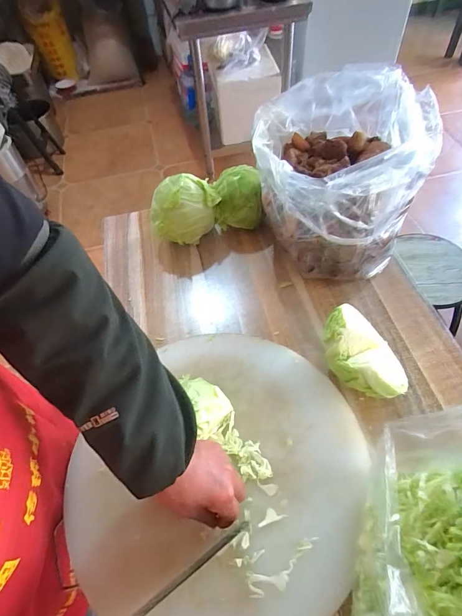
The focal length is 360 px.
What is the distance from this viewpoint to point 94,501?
19.11 inches

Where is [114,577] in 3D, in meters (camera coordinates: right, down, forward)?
(-0.141, 0.328, 0.438)

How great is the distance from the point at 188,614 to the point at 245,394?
0.897 feet

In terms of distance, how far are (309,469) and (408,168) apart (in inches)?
19.42

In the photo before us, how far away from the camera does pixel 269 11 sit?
1.630 metres

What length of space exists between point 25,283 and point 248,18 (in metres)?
1.943

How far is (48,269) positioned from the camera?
0.278 metres

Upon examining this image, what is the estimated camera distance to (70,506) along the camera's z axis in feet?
1.589

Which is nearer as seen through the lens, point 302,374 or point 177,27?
point 302,374

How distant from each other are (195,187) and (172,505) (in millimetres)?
554

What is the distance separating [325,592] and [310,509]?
8.3 cm

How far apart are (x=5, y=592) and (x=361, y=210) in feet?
2.166

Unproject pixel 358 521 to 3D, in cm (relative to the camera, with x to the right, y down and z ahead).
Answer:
(15.8, 26.3, 44.3)

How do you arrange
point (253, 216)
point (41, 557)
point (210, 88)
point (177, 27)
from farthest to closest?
point (210, 88) > point (177, 27) > point (253, 216) > point (41, 557)

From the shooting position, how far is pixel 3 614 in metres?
0.346

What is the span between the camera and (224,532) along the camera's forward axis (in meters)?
0.452

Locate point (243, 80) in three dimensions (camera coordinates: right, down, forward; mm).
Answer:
(73, -1308, 2064)

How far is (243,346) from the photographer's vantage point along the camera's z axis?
60.4 centimetres

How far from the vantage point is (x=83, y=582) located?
1.424 feet

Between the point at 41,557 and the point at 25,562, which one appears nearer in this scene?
the point at 25,562

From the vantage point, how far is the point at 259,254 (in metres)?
0.764

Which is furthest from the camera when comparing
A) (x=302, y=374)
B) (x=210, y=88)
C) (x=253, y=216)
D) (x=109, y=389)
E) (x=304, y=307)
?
(x=210, y=88)

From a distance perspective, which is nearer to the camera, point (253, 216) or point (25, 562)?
point (25, 562)
